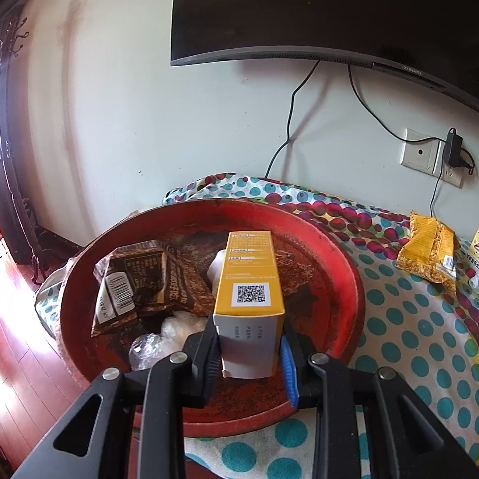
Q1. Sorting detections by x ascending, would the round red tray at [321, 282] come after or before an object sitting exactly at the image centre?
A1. After.

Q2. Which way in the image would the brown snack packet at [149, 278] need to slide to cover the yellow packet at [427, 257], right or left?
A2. Right.

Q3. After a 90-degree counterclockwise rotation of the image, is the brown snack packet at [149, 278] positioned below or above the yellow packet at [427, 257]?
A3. Below.

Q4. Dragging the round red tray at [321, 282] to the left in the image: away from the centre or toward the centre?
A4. Toward the centre.

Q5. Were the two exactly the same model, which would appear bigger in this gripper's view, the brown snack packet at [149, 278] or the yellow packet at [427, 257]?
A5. The brown snack packet.

